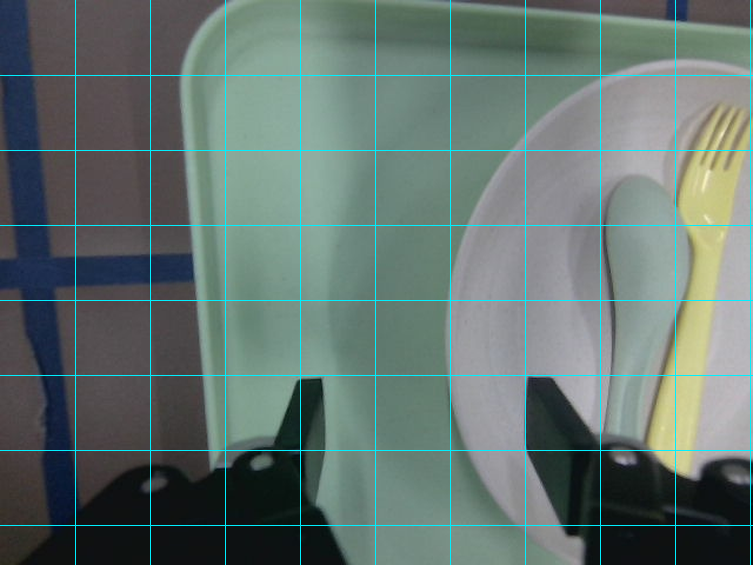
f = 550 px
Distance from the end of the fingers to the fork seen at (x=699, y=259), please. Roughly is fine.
142mm

